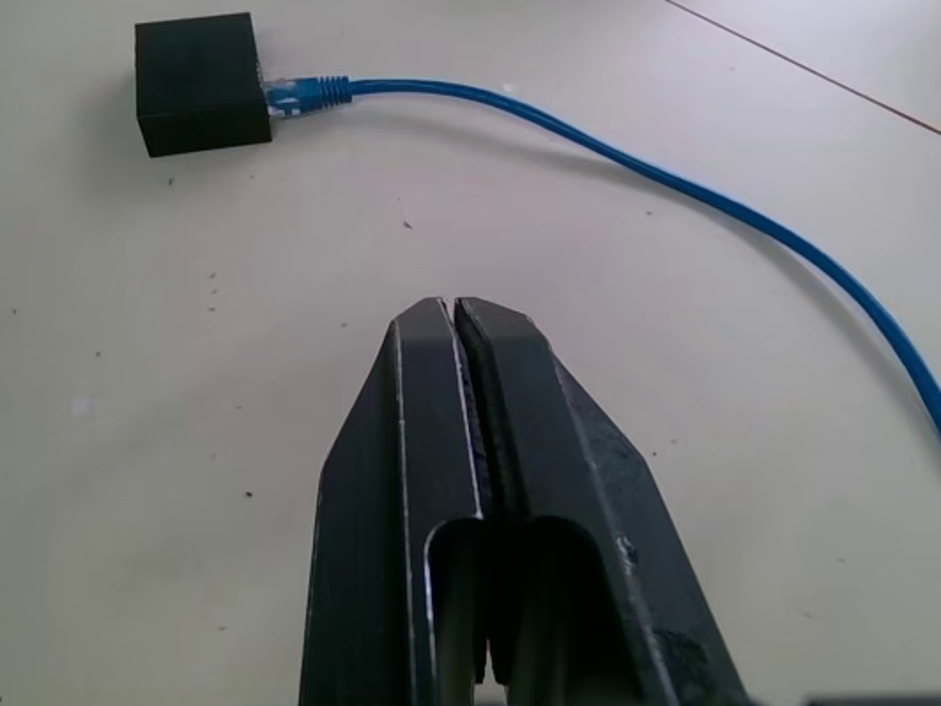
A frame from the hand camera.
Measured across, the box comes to 4 centimetres.
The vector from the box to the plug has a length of 3 centimetres.
